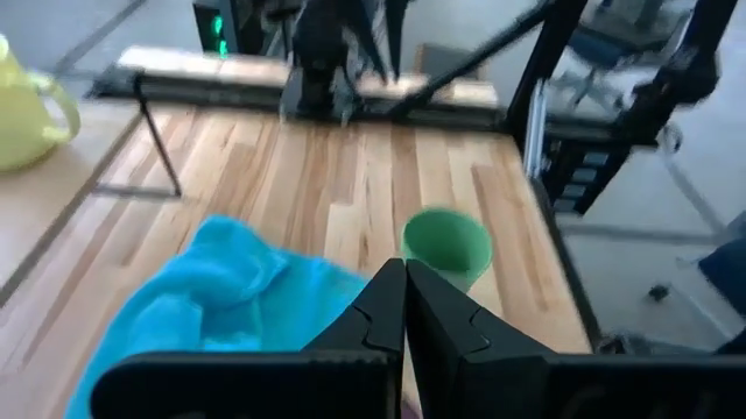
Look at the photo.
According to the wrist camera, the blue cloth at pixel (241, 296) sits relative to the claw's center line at 6.5 inches down.
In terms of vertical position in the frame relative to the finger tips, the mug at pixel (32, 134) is further up.
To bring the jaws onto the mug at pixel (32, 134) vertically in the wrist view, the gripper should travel 0.4 inches up.
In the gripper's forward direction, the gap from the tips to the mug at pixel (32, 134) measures 8.8 inches.
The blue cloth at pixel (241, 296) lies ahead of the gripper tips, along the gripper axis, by 9.8 inches.
